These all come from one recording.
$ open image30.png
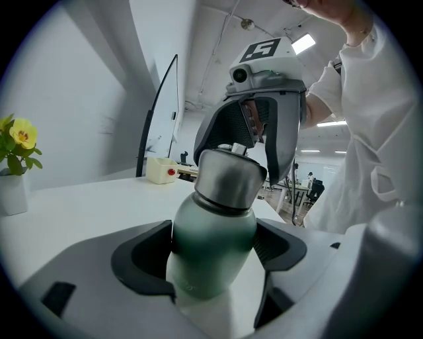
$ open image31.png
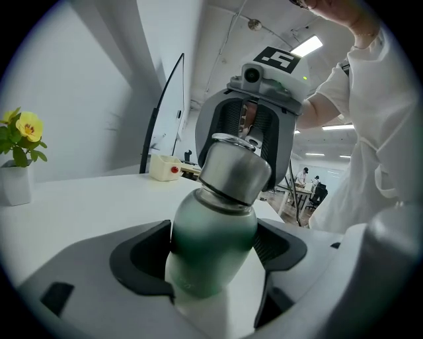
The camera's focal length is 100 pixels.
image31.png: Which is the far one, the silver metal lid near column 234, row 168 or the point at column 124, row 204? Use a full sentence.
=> Seen from the camera, of the silver metal lid near column 234, row 168 and the point at column 124, row 204 the further one is the point at column 124, row 204.
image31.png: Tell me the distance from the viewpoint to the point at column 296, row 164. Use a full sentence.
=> The depth at the point at column 296, row 164 is 427.5 cm.
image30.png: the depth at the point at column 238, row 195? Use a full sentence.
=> Looking through the camera, the point at column 238, row 195 is about 7.1 cm away.
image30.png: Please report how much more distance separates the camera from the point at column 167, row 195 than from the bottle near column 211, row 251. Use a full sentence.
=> The extra depth of the point at column 167, row 195 over the bottle near column 211, row 251 is 23.7 cm.
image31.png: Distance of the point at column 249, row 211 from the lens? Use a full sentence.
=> The picture puts the point at column 249, row 211 at a depth of 8.1 cm.
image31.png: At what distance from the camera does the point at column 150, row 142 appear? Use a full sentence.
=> Seen from the camera, the point at column 150, row 142 lies at a depth of 58.5 cm.
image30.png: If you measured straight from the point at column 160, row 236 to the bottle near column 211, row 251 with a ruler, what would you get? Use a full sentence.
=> Measured in 3D, the distance from the point at column 160, row 236 to the bottle near column 211, row 251 is 4.8 cm.
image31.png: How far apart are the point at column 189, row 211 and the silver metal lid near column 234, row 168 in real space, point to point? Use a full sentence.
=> The segment joining the point at column 189, row 211 and the silver metal lid near column 234, row 168 has a length of 4.9 cm.
